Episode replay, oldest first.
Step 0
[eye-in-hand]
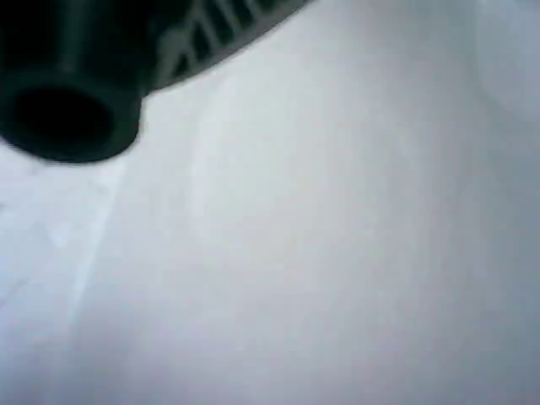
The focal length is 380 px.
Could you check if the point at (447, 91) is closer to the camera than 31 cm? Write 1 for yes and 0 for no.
1

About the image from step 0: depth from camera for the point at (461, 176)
Approximately 18.9 cm

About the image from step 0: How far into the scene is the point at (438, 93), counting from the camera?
Approximately 17.1 cm

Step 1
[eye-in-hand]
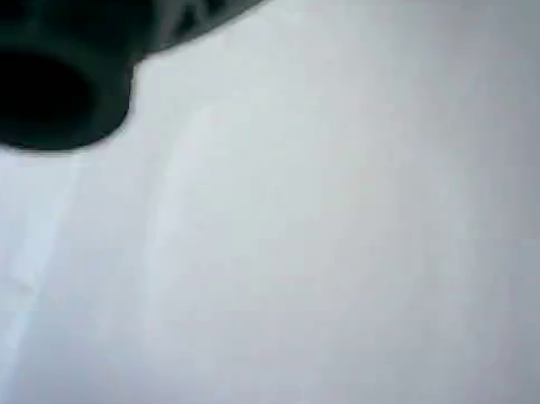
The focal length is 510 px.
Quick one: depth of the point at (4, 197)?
Approximately 22.3 cm

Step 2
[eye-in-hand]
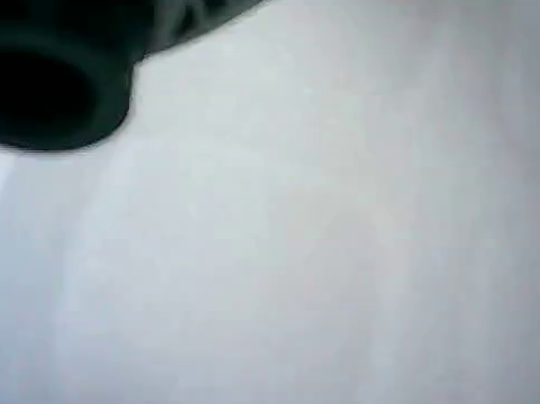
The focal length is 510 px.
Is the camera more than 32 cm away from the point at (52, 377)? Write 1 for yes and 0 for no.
0

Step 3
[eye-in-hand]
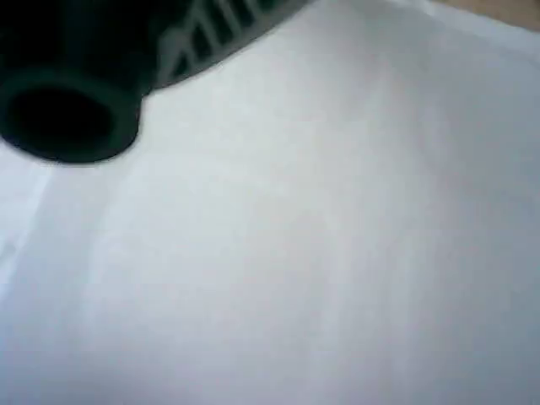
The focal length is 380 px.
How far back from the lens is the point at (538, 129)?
Approximately 18.8 cm

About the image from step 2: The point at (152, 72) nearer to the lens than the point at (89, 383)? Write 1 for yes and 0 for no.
1

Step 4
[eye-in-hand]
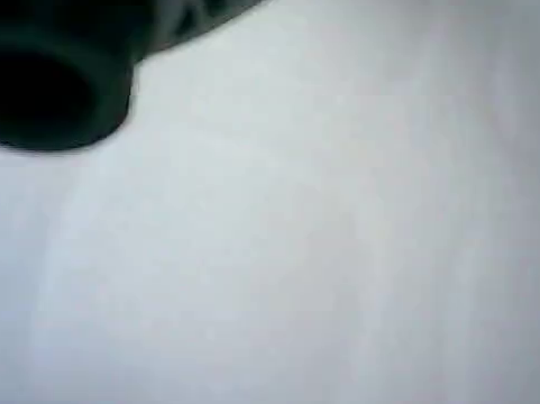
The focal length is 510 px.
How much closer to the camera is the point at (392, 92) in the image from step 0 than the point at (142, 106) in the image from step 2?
2.6 cm

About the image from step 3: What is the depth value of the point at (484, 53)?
Approximately 17.5 cm

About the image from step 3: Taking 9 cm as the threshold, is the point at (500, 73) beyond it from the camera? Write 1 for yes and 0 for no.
1

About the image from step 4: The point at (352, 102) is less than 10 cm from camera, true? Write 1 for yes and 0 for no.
0

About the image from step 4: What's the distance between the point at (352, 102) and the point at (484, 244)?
Approximately 8.4 cm

